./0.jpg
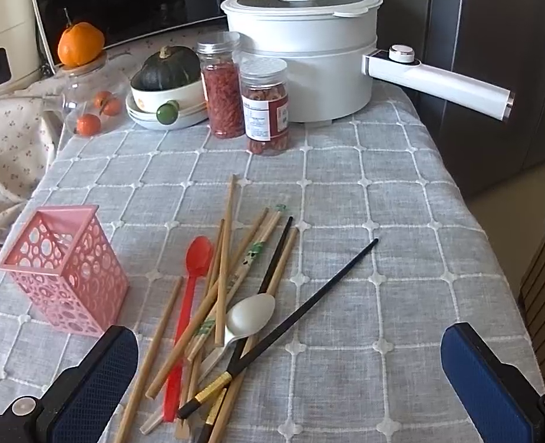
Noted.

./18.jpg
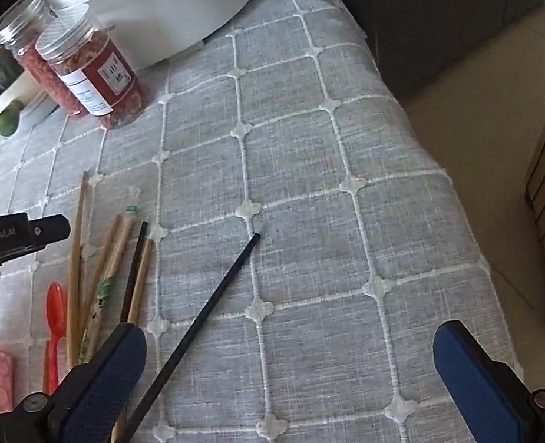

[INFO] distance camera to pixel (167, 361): 21 cm
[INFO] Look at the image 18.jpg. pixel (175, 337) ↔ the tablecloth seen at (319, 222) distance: 12 cm
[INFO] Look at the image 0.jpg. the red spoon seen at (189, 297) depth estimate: 32 cm
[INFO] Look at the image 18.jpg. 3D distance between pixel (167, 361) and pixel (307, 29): 31 cm
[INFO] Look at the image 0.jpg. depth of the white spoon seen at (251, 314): 29 cm
